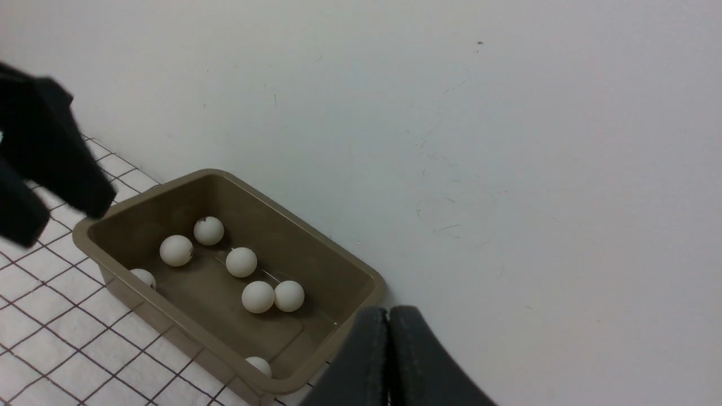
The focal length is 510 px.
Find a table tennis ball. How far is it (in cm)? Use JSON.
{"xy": [176, 247], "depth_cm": 64.5}
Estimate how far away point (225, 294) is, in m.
0.658
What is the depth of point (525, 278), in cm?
56.0
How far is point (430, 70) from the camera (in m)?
0.515
